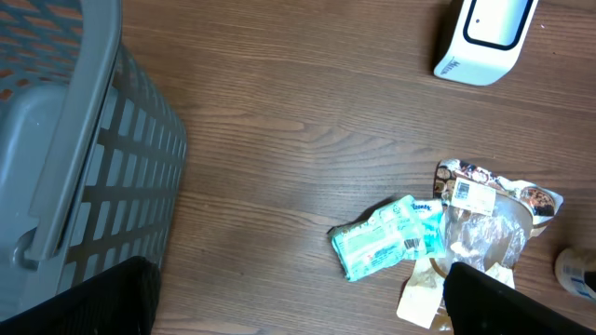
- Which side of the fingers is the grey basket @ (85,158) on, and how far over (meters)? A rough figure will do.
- Should be 0.11 m to the left.
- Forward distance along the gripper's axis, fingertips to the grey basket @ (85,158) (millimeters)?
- Roughly 66 mm ahead of the tips.
